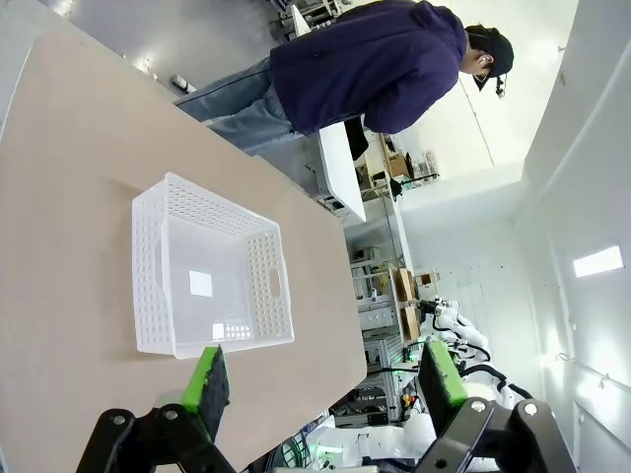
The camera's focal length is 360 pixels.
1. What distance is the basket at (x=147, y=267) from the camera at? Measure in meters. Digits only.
0.378
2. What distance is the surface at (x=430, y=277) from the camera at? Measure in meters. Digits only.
4.630
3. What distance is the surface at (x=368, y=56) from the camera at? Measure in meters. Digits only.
0.982
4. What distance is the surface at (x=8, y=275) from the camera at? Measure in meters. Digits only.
0.240
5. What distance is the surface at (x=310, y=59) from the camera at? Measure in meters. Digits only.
1.057
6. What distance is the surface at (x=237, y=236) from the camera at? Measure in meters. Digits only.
0.635
